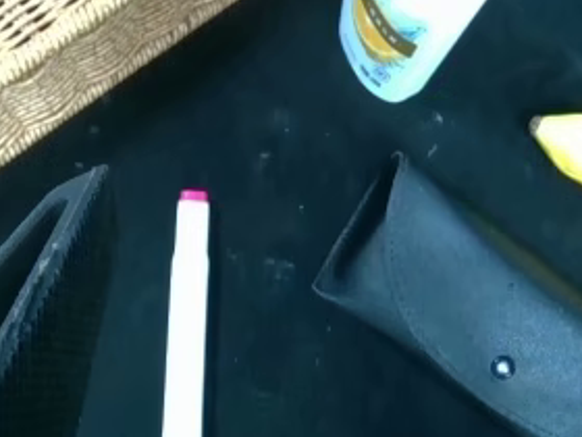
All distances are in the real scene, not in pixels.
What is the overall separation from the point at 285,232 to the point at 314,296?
3.2 cm

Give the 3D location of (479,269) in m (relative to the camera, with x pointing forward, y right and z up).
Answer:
(0.274, 0.078, -0.021)

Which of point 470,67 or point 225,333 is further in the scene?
point 470,67

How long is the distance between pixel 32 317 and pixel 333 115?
245 mm

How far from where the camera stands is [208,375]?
11.60 inches

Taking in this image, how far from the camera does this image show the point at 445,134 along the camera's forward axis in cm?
32.2

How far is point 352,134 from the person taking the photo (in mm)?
319

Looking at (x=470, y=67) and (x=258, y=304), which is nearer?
(x=258, y=304)

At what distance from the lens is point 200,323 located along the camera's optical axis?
11.41 inches

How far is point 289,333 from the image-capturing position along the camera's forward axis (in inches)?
11.82

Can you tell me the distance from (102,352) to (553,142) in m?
0.224

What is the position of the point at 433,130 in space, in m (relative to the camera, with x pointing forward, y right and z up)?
(0.322, 0.069, 0.043)

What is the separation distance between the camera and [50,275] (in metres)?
0.095

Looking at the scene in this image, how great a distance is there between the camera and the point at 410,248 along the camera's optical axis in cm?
27.6

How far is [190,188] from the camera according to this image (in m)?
0.309

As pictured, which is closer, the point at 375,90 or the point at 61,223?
the point at 61,223

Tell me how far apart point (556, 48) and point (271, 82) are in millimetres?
146

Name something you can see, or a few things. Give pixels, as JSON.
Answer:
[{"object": "black glasses case", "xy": [512, 352]}]
